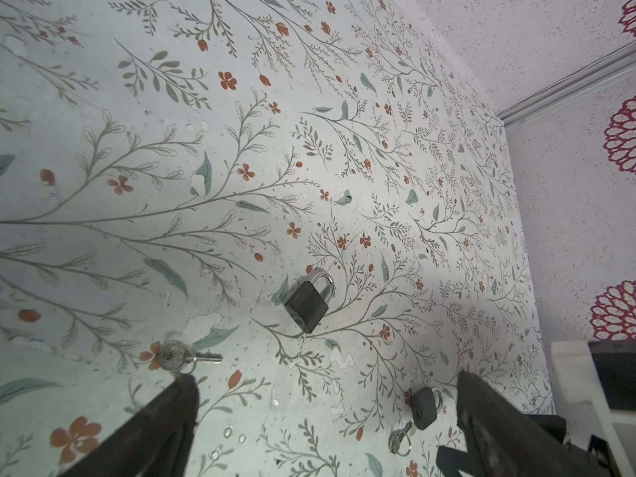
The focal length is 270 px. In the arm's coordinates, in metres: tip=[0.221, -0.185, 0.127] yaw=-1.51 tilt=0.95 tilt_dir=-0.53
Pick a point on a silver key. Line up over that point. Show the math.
Silver key: at (177, 355)
Where the gripper would land: (219, 354)
Offset right in the image ≈ -0.027 m
Offset up in the image ≈ 0.003 m
Image right, in the arm's axes = (cos(yaw), sin(yaw)) = (cos(-1.51), sin(-1.51)) = (0.061, -0.998)
Image up, in the arm's axes = (-sin(yaw), cos(yaw)) = (0.998, 0.061)
Move = offset right · image right + offset up · image up = -0.027 · (0.061, -0.998) + 0.003 · (0.998, 0.061) = (0.001, 0.027) m
Target = tip + move = (0.221, -0.185) + (0.001, 0.027) = (0.222, -0.158) m
Length of the move = √(0.001² + 0.027²) = 0.027 m
Lined up already (within 0.02 m)? 0.027 ≥ 0.02, so no
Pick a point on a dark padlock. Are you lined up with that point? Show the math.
Dark padlock: at (423, 400)
Where the gripper would land: (219, 354)
Offset right in the image ≈ 0.219 m
Offset up in the image ≈ -0.059 m
Image right, in the arm's axes = (cos(yaw), sin(yaw)) = (cos(-1.51), sin(-1.51)) = (0.061, -0.998)
Image up, in the arm's axes = (-sin(yaw), cos(yaw)) = (0.998, 0.061)
Move = offset right · image right + offset up · image up = 0.219 · (0.061, -0.998) + (-0.059) · (0.998, 0.061) = (-0.046, -0.222) m
Target = tip + move = (0.221, -0.185) + (-0.046, -0.222) = (0.175, -0.407) m
Length of the move = √((-0.046)² + (-0.222)²) = 0.227 m
Lined up (within 0.02 m)? 0.227 ≥ 0.02, so no
